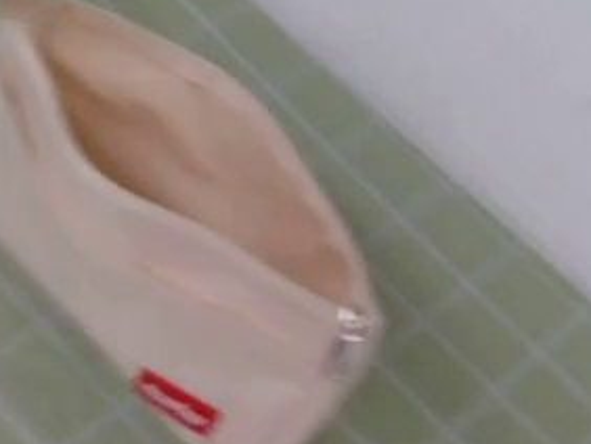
the surface at (x=156, y=195) z distance from camera = 556 mm
the surface at (x=202, y=417) z-depth = 499 mm
the surface at (x=460, y=390) depth beyond the surface at (x=55, y=227) = 109 mm
Distance (the surface at (x=156, y=195), the surface at (x=527, y=197)) = 218 mm
est. distance the surface at (x=460, y=390) to the surface at (x=202, y=417) = 152 mm
the surface at (x=376, y=149) distance from viewpoint = 677 mm
